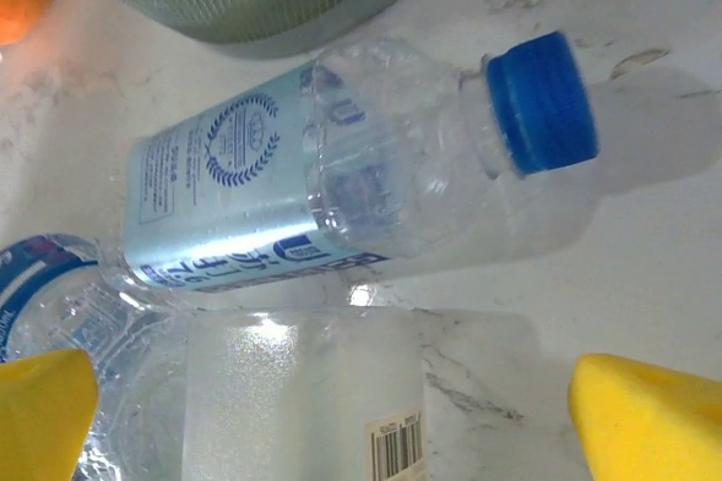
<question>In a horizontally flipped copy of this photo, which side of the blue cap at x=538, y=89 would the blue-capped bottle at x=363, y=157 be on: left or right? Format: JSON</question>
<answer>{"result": "right"}</answer>
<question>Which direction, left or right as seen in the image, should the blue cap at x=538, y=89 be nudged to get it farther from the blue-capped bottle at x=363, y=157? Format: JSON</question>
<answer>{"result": "right"}</answer>
